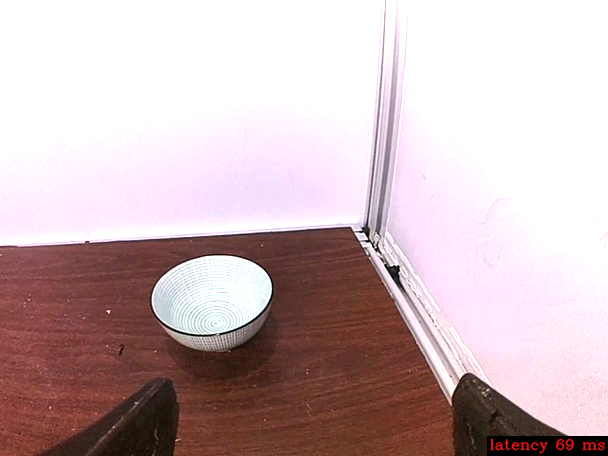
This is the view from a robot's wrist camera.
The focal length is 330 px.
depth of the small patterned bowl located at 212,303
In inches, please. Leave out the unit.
12.1

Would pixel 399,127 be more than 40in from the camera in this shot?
no

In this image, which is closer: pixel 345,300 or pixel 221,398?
pixel 221,398

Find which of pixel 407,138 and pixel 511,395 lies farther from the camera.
pixel 407,138

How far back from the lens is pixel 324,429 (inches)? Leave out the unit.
8.8

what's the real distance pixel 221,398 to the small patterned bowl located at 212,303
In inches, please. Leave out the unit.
3.8

